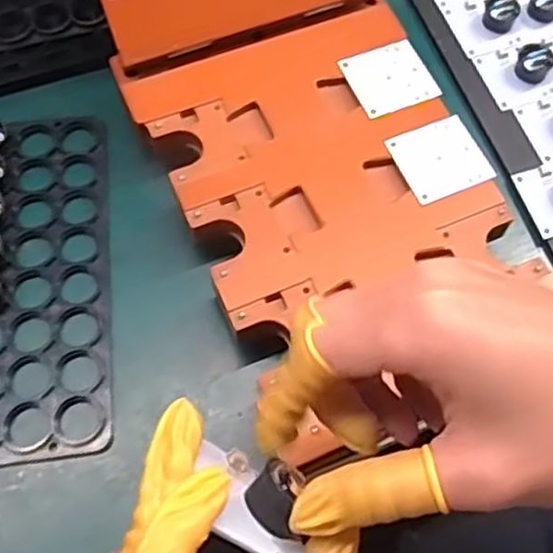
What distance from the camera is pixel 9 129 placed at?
430 millimetres

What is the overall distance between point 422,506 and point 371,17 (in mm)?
316

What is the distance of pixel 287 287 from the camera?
36.7 centimetres

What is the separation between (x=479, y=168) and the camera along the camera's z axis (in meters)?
0.395

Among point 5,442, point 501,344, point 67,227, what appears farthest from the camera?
point 67,227

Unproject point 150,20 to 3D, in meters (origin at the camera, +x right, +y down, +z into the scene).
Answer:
(-0.069, -0.140, 0.397)

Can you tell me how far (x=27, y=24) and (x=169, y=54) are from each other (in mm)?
99

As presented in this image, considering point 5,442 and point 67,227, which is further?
point 67,227

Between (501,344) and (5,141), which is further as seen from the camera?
(5,141)

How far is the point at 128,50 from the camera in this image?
1.311 feet

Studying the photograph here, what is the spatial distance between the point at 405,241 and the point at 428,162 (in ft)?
0.169

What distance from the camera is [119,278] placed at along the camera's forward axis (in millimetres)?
404

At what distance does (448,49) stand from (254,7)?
0.135 m

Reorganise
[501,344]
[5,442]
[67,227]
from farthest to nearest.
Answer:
[67,227], [5,442], [501,344]

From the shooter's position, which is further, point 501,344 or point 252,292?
point 252,292

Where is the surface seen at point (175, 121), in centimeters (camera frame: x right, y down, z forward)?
(-5.6, -8.7, 40.7)

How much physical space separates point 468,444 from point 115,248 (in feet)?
0.813

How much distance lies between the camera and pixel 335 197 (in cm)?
38.9

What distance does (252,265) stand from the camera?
1.222ft

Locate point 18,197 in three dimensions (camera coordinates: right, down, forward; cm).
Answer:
(-14.2, -4.4, 41.3)

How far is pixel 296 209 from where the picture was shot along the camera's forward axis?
1.267 feet

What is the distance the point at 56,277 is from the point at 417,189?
198 millimetres

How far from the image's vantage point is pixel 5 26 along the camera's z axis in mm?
442
